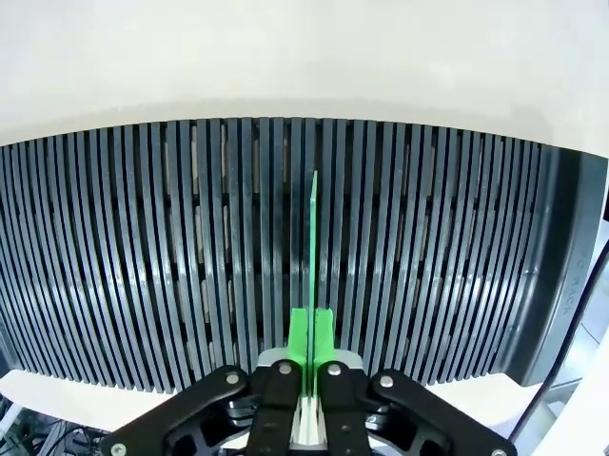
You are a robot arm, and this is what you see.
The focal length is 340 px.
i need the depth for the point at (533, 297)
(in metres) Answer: 0.207 meters.
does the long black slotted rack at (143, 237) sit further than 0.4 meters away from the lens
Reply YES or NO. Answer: NO.
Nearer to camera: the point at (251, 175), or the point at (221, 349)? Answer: The point at (251, 175).
